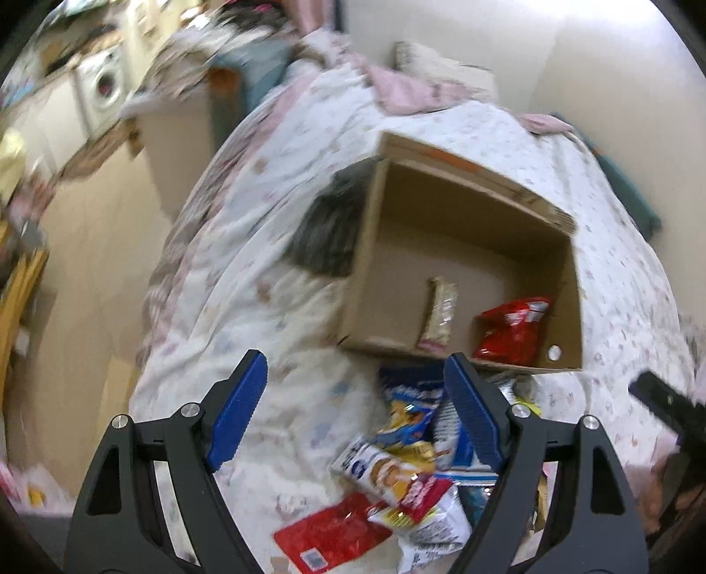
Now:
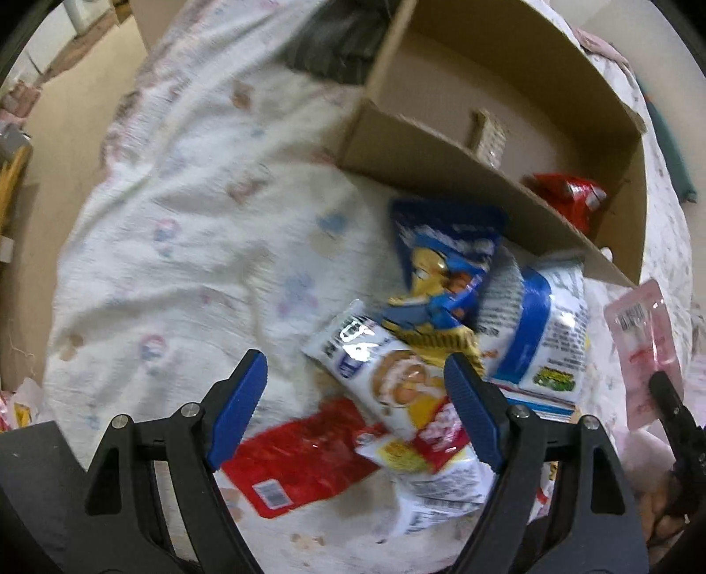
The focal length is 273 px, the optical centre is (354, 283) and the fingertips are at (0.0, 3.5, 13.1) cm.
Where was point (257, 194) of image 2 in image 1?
[289, 375]
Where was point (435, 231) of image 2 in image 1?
[405, 387]
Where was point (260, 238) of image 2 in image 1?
[295, 401]
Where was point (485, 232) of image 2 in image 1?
[436, 383]
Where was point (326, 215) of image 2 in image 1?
[335, 384]
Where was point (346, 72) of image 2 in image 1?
[335, 266]
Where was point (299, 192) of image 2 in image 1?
[316, 371]
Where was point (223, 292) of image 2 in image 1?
[273, 434]
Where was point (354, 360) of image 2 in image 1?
[359, 466]
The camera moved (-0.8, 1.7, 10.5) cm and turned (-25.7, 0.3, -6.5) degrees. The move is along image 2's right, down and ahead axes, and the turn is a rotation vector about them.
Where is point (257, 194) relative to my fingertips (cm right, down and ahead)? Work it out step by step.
Match in image 1: (289, 375)
Lens distortion: too large to triangulate
Estimated depth ~ 15.0 cm
Right of the camera ~ -5.9 cm
Down from the camera ~ -5.3 cm
From the fingertips = (right, down, depth) - fingertips = (-5.9, -5.3, 15.0) - (0.0, 3.5, 13.1) = (-5.9, -8.8, 1.9) cm
Between the fingers? no
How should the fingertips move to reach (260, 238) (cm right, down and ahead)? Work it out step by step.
Match in image 1: (295, 401)
Lens distortion: too large to triangulate
Estimated depth ~ 14.8 cm
Right of the camera ~ -5.4 cm
Down from the camera ~ -2.6 cm
From the fingertips = (right, down, depth) - fingertips = (-5.4, -2.6, 14.8) - (0.0, 3.5, 13.1) = (-5.4, -6.1, 1.7) cm
Between the fingers? no
